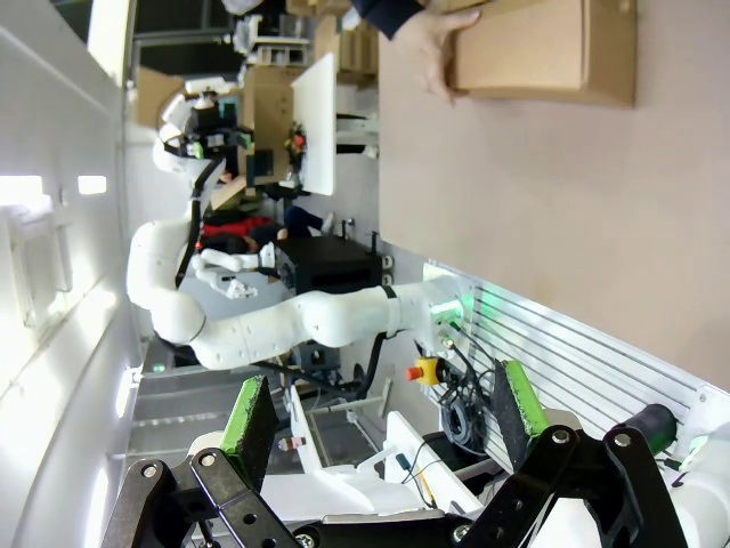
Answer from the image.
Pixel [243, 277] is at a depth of 358.9 cm.
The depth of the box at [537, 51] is 38.8 cm.
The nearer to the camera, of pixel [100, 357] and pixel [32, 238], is pixel [32, 238].
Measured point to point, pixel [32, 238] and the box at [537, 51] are 290.9 cm apart.
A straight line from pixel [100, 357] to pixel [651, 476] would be 431.3 cm long.
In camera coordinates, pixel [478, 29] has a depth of 47.4 cm.
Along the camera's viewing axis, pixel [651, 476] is 7.3 cm out.
